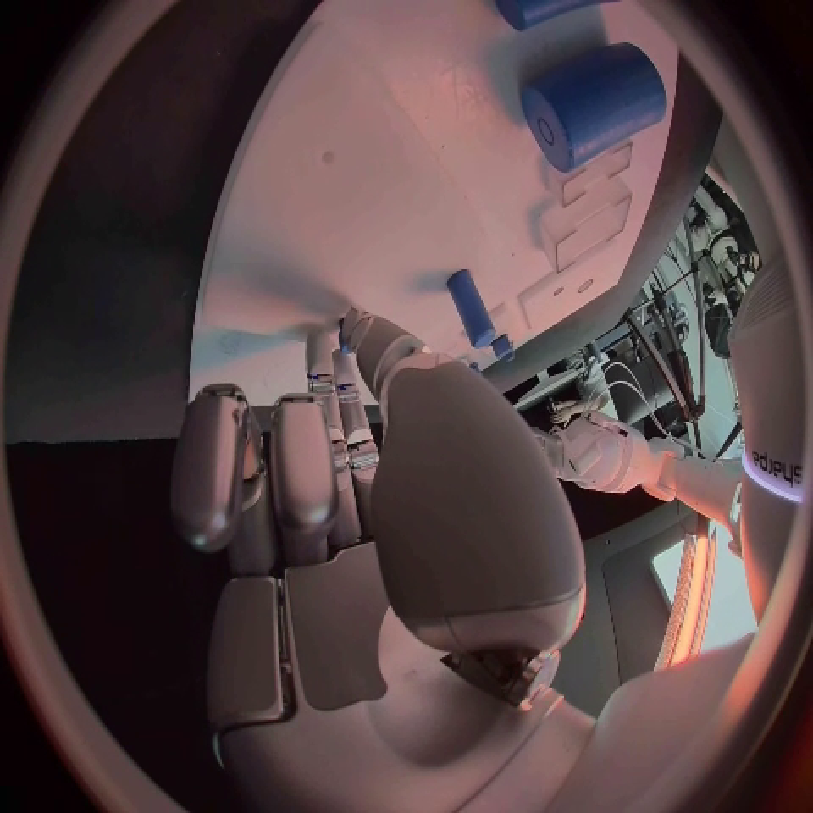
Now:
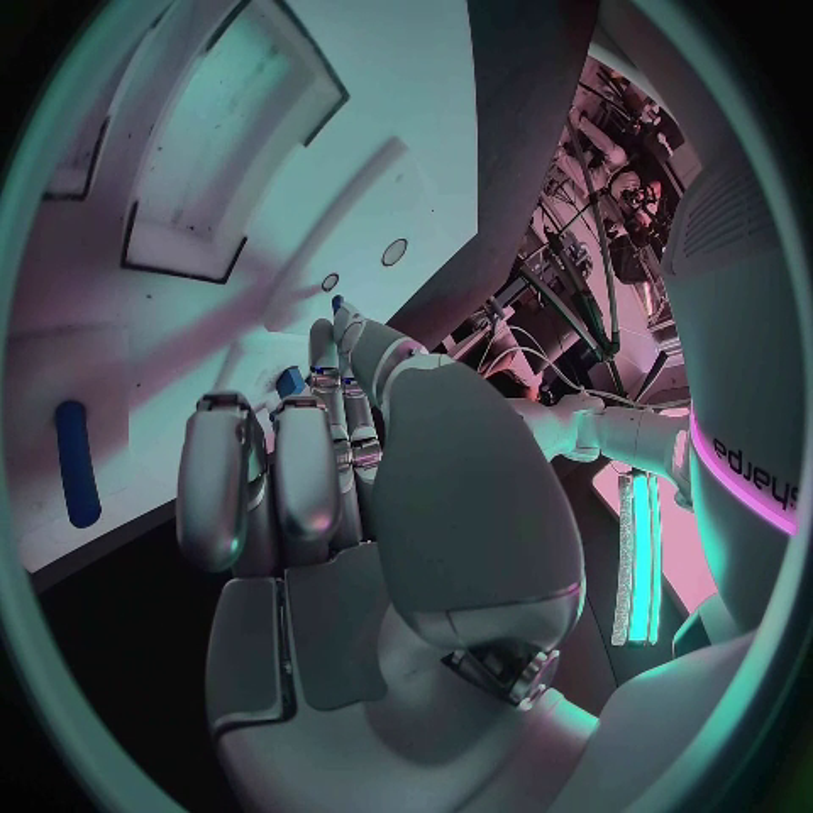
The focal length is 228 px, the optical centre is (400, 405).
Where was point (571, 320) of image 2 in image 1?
[667, 377]
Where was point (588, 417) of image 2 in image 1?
[670, 459]
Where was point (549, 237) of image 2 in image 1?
[655, 295]
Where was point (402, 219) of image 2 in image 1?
[594, 270]
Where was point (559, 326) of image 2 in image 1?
[656, 380]
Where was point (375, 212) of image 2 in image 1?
[589, 264]
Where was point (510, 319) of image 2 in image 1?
[607, 365]
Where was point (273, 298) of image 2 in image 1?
[535, 288]
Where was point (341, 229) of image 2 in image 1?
[577, 267]
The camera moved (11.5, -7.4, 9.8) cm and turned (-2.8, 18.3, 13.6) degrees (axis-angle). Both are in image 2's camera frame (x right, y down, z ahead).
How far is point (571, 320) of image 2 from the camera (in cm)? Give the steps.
In image 1: (667, 377)
Lens distortion: too large to triangulate
Estimated depth ~ 51.3 cm
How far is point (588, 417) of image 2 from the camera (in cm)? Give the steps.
In image 1: (670, 459)
Lens distortion: too large to triangulate
Estimated depth ~ 37.5 cm
